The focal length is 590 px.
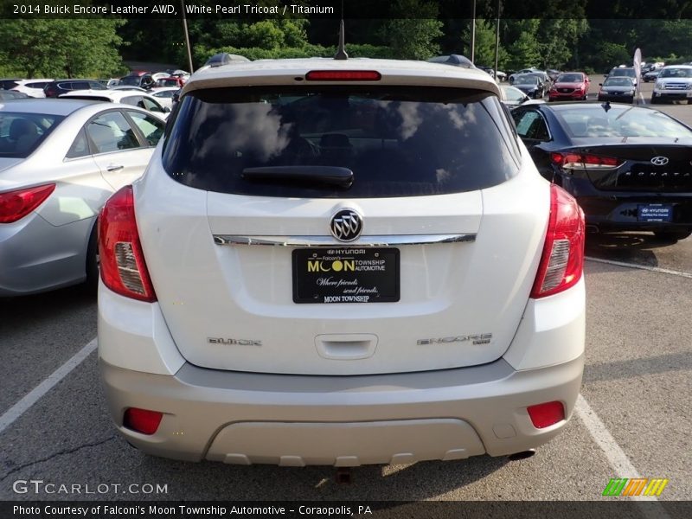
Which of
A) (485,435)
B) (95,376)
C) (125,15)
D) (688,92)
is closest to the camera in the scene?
(485,435)

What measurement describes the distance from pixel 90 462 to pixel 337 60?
2.23 meters

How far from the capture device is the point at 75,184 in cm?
480

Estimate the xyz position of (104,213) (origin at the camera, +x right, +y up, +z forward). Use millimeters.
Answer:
(-953, 182, 2332)

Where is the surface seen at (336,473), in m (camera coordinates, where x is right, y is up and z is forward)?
(-0.04, -0.87, 2.41)

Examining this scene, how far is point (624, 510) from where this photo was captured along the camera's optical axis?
8.36 ft

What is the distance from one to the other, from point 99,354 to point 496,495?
70.9 inches

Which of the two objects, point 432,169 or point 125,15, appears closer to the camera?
point 432,169

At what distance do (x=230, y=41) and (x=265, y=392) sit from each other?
64309 mm

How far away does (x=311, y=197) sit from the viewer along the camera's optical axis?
6.93 ft

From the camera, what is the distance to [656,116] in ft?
23.2

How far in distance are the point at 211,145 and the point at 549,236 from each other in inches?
52.4

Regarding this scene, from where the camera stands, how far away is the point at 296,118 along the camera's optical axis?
231cm

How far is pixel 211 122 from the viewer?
231 cm

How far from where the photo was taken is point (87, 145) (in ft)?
17.2

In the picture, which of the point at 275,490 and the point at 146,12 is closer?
the point at 275,490

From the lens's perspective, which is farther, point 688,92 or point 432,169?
point 688,92

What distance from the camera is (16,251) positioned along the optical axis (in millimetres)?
4223

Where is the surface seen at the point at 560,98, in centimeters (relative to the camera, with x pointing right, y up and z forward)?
(1261, 951, 3484)

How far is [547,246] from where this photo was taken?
7.34ft

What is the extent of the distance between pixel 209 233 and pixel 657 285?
4.82m

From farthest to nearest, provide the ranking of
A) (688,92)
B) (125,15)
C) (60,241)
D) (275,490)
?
(125,15) > (688,92) > (60,241) > (275,490)

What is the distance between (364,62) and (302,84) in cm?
43
